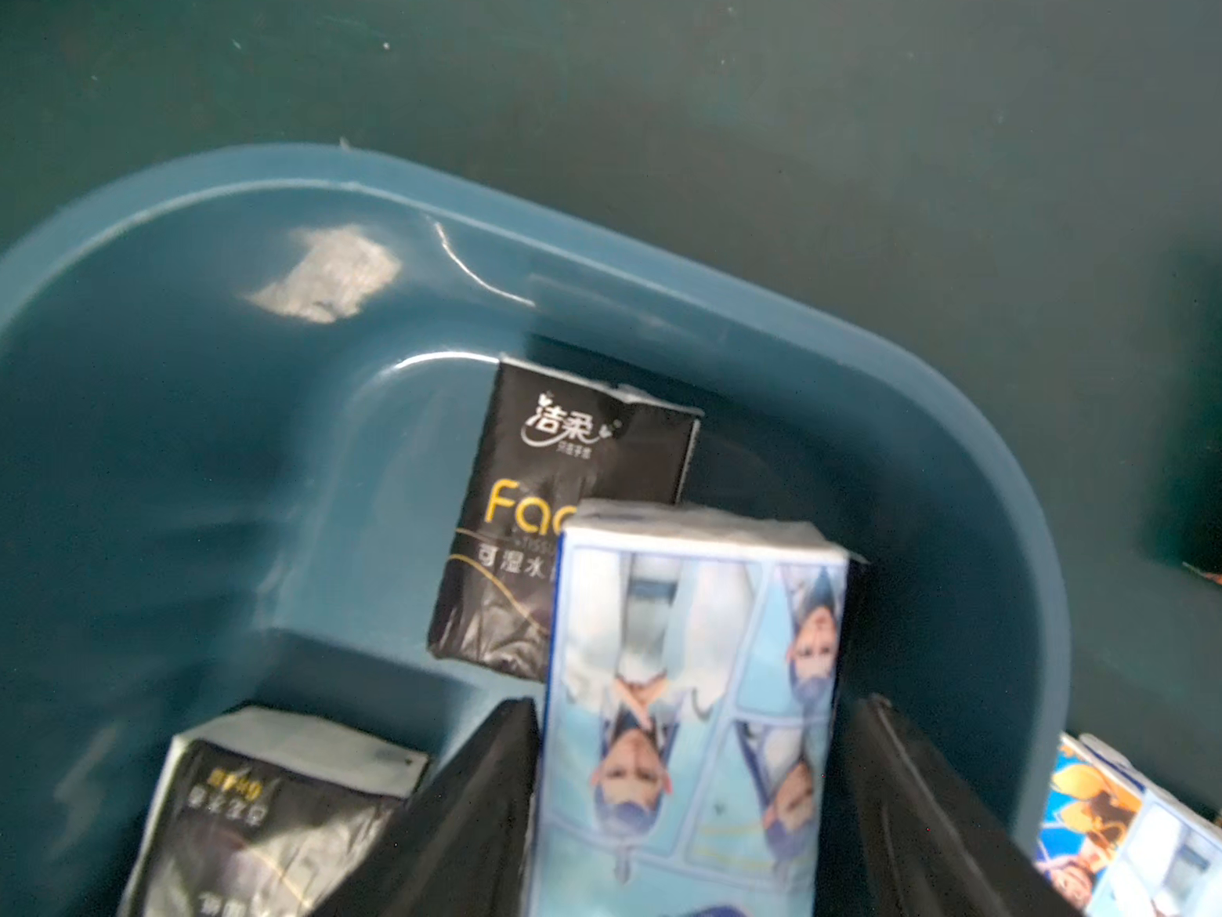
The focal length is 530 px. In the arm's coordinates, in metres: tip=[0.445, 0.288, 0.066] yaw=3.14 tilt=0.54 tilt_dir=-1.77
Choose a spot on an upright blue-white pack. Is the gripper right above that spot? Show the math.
Upright blue-white pack: pixel (688, 629)
Going straight down, the gripper lands at: (677, 741)
Gap right in the image ≈ -0.001 m
Gap up in the image ≈ 0.023 m
Image right, in the arm's axes = (cos(yaw), sin(yaw)) = (cos(3.14), sin(3.14)) = (-1.000, 0.002)
Image up, in the arm's axes = (-sin(yaw), cos(yaw)) = (-0.002, -1.000)
Move = gap right · image right + gap up · image up = -0.001 · (-1.000, 0.002) + 0.023 · (-0.002, -1.000) = (0.001, -0.023) m
Target = tip + move = (0.445, 0.288) + (0.001, -0.023) = (0.446, 0.265) m
Length of the move = √(0.001² + (-0.023)²) = 0.023 m
Lined up (within 0.02 m)? 0.023 ≥ 0.02, so no
